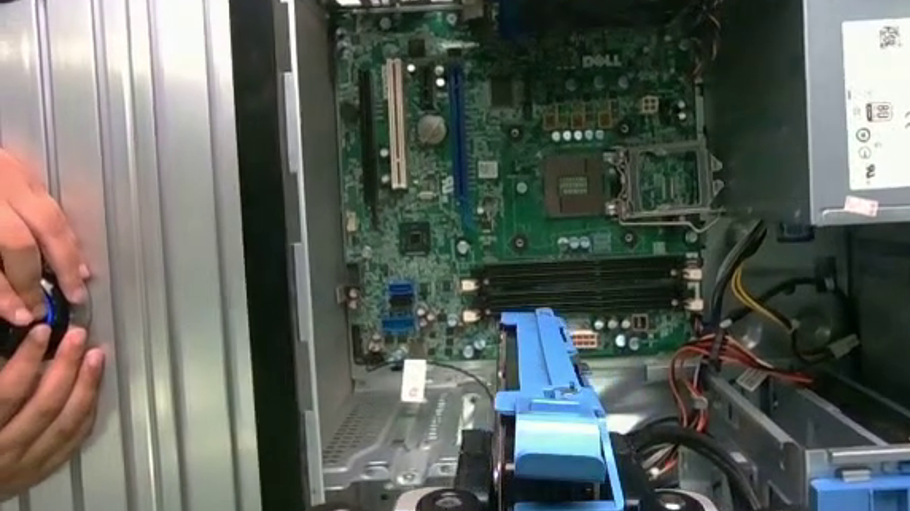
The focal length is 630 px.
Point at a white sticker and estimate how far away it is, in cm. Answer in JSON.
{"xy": [893, 112], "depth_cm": 28.9}
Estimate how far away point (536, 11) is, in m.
0.350
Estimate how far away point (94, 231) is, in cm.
44.7
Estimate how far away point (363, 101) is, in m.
0.419
